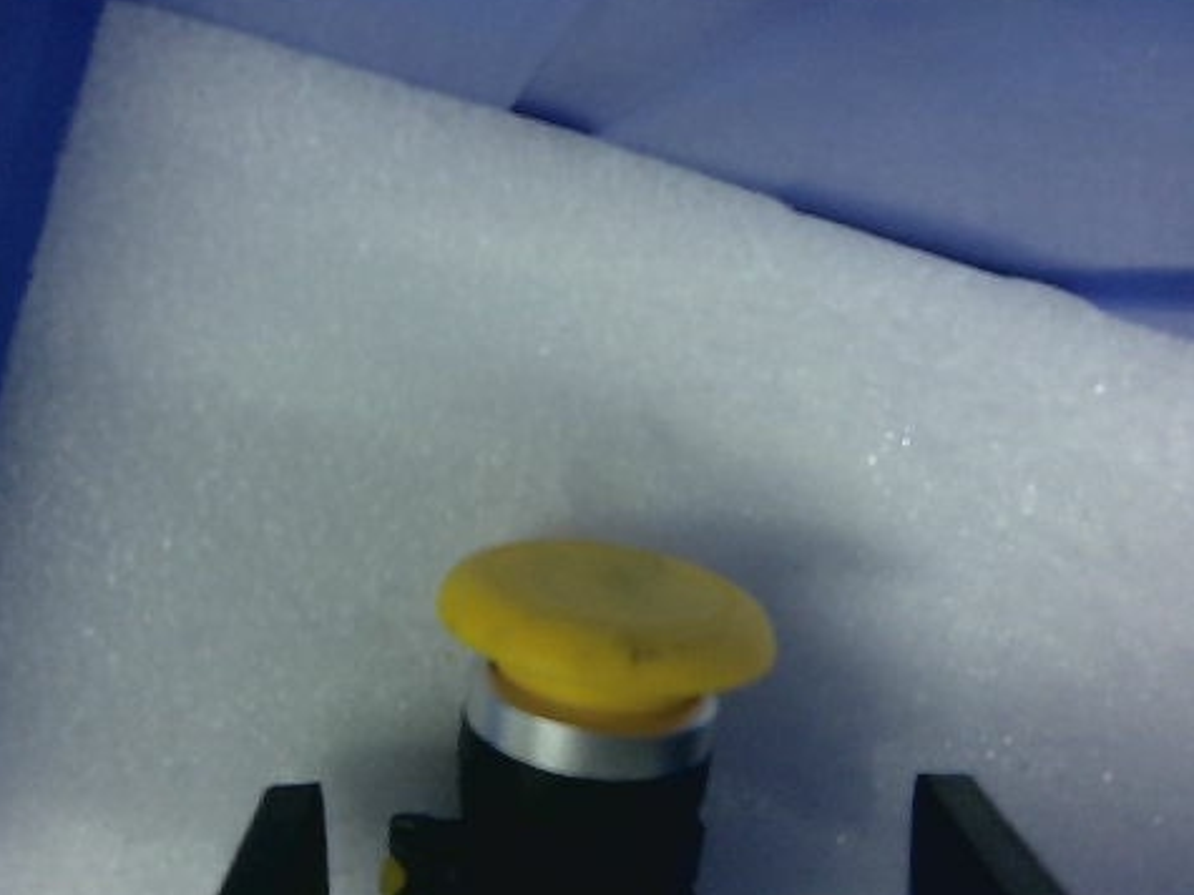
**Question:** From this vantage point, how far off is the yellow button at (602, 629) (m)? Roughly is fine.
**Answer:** 0.12 m.

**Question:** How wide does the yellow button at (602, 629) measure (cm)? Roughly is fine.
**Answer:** 4 cm.

